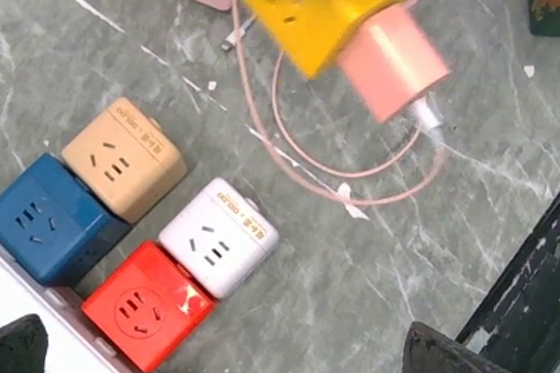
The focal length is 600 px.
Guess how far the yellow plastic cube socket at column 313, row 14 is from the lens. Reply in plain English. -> Relative to the camera, the yellow plastic cube socket at column 313, row 14 sits at a depth of 280 millimeters.
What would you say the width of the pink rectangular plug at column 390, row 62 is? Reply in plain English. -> The estimated width of the pink rectangular plug at column 390, row 62 is 40 millimeters.
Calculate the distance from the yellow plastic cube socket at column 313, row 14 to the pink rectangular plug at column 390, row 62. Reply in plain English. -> The direct distance between the yellow plastic cube socket at column 313, row 14 and the pink rectangular plug at column 390, row 62 works out to 43 millimeters.
